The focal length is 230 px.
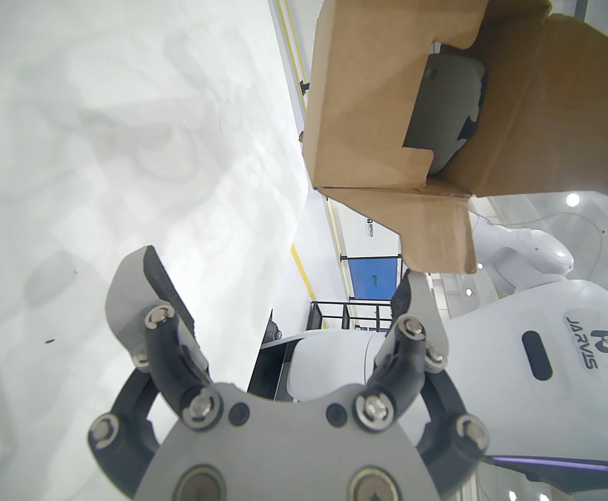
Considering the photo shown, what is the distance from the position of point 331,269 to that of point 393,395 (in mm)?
3572

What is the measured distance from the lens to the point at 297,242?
226.9cm

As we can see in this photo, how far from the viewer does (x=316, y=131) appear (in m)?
0.10

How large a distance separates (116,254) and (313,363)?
18.47 inches

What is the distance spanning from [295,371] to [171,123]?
0.54 meters

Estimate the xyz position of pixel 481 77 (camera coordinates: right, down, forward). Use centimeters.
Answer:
(8.8, -8.1, 9.5)

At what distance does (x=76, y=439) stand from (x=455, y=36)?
0.937ft

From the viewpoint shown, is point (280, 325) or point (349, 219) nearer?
point (280, 325)

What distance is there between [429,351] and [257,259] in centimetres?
32.6

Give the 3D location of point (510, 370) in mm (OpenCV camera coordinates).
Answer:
(309, 163, 295)

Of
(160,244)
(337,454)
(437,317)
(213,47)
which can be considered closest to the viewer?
(337,454)

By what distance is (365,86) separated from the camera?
85 millimetres

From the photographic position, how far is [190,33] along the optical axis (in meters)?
0.23

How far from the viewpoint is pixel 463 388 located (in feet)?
1.08

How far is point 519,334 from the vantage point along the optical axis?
1.018 feet

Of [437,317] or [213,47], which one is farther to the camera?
[213,47]

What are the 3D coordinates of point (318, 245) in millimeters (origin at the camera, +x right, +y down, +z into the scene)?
(373, -112, 2994)

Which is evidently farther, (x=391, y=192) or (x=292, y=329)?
(x=292, y=329)

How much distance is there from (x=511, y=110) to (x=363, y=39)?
0.230 ft

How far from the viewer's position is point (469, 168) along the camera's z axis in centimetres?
10.9

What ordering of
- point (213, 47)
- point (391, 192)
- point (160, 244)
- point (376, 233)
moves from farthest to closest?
point (376, 233), point (213, 47), point (160, 244), point (391, 192)

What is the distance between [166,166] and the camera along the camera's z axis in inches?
8.28

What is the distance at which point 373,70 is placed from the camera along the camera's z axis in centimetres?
8.1
